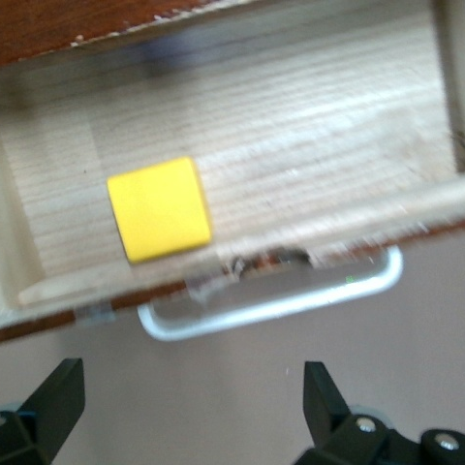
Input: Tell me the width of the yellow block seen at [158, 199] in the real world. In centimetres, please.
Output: I'd put it at 5.0 centimetres.
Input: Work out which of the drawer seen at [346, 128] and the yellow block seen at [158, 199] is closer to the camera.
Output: Going with the yellow block.
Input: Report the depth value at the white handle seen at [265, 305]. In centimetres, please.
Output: Somewhere near 23.7 centimetres.
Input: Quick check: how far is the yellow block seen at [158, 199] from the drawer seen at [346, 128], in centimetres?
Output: They're about 13.5 centimetres apart.
